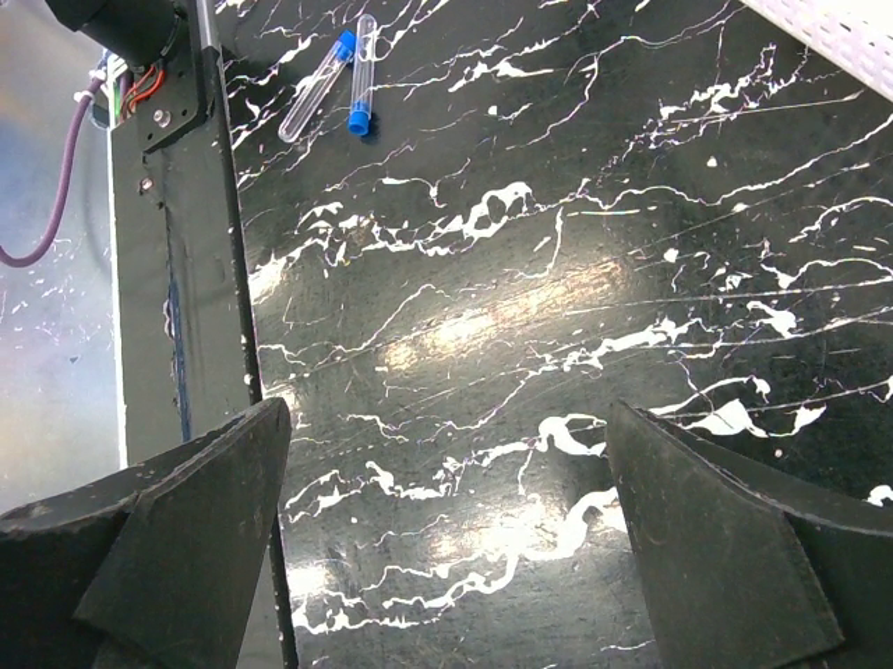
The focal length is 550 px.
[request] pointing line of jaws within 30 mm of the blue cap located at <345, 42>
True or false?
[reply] false
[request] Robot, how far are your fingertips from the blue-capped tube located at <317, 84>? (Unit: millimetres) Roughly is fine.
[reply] 321
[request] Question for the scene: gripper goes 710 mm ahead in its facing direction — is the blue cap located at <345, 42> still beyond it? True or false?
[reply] false
